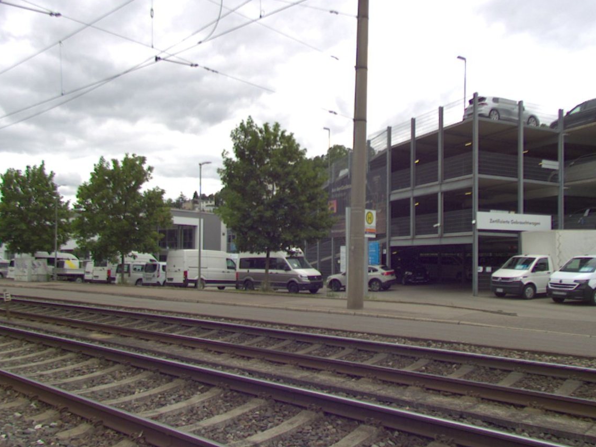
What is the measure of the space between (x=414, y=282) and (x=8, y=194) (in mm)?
29330

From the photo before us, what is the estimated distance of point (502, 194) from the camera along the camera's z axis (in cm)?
3143

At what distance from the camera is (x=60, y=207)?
4148 cm

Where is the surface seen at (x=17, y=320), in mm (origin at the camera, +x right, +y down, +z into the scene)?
(-5985, 2024, 11196)

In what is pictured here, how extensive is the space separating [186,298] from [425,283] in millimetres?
18085

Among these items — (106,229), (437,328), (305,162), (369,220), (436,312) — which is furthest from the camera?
(106,229)

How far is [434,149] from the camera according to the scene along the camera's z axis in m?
32.7

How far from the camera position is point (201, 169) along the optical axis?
97.2 feet

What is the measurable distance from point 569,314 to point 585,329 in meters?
4.94

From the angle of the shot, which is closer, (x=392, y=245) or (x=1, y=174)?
(x=392, y=245)

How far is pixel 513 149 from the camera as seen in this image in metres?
31.4

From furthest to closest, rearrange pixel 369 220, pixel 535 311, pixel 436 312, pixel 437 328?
pixel 535 311 → pixel 369 220 → pixel 436 312 → pixel 437 328

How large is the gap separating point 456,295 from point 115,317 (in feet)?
61.0

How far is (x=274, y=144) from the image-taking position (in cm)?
2597

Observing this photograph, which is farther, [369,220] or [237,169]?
[237,169]

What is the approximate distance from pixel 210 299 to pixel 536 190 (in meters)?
19.3

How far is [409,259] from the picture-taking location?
120 ft

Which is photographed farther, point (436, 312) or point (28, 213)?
point (28, 213)

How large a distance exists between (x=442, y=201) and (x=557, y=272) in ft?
42.0

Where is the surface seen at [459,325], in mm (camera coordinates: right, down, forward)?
(4230, 2596, 13836)

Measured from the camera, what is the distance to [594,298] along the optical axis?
20.6 m

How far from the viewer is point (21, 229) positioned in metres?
38.0

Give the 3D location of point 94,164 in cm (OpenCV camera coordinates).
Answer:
(-1176, -330, 3080)
